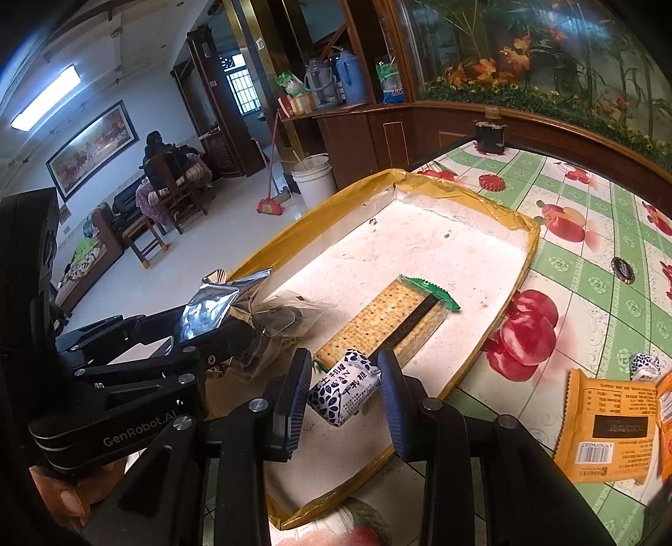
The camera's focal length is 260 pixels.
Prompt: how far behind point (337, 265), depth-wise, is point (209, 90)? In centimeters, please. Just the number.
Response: 199.0

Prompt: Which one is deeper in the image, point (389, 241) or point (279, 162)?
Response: point (279, 162)

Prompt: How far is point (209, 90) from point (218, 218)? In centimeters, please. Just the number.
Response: 184.6

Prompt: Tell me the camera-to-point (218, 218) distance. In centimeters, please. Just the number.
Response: 243.4

